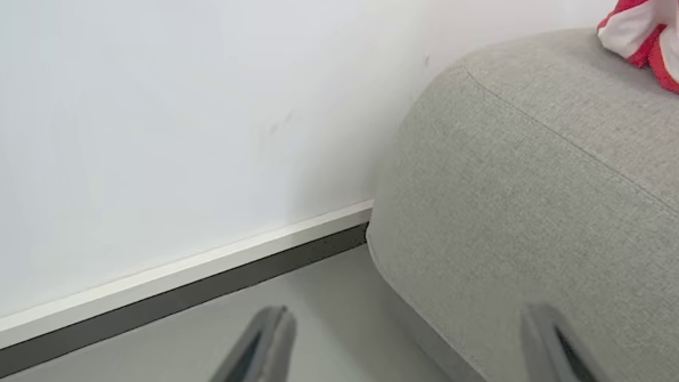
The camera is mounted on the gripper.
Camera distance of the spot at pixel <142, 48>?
The camera is 47.0 cm from the spot at pixel <142, 48>.
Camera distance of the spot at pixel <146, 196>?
The camera is 54.5 cm from the spot at pixel <146, 196>.
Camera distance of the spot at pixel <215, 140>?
The camera is 55.6 cm from the spot at pixel <215, 140>.
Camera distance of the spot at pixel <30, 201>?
The camera is 47.9 cm from the spot at pixel <30, 201>.
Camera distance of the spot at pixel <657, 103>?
The camera is 41.8 cm from the spot at pixel <657, 103>.
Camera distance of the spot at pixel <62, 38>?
The camera is 43.2 cm from the spot at pixel <62, 38>.
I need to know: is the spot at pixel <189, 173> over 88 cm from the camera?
No.
